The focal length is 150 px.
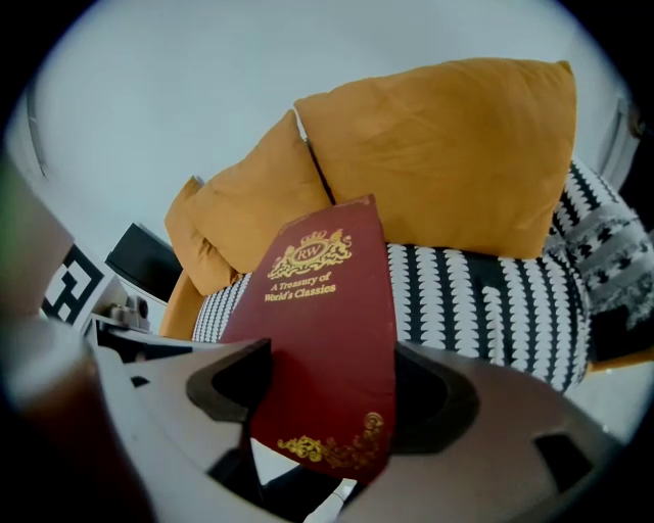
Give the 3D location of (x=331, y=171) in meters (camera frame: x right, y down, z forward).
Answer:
(0.005, -0.199, 0.297)

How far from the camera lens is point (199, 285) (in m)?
0.628

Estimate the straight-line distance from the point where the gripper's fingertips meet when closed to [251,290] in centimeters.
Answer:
7.5

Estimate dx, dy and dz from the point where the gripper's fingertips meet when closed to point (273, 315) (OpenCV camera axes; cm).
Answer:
(-3.5, -1.5, 0.4)

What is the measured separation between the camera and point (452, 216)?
0.227 meters

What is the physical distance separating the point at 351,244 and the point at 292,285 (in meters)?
0.056

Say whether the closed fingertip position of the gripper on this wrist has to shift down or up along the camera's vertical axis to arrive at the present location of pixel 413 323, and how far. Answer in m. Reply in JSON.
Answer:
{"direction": "down", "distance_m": 0.059}

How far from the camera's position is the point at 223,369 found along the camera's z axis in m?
0.043

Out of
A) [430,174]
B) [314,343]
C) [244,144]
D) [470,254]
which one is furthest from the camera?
[244,144]

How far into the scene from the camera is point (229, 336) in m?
0.114

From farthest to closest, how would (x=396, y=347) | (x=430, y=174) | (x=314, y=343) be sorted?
1. (x=430, y=174)
2. (x=314, y=343)
3. (x=396, y=347)

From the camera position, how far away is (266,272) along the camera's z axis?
138mm

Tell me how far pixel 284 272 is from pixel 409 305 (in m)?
0.264

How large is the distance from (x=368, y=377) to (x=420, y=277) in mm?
297

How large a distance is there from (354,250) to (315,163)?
0.302m

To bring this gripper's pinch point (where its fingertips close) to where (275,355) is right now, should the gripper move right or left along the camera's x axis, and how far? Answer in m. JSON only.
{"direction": "left", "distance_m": 0.029}

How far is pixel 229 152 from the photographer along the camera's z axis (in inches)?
16.15

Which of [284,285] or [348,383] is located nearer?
[348,383]

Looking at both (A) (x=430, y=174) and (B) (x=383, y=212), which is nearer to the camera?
(A) (x=430, y=174)

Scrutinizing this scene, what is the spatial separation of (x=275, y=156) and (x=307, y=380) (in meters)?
0.358

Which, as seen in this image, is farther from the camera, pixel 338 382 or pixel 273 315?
pixel 273 315

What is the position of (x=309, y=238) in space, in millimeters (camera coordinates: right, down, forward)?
(-19, -24, 141)

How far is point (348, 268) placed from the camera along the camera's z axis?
0.359 feet

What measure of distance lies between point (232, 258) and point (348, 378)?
60.1 centimetres

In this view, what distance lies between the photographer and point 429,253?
314 mm

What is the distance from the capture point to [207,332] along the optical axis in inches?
21.63

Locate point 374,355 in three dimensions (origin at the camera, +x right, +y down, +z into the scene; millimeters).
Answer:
(24, 47, 72)
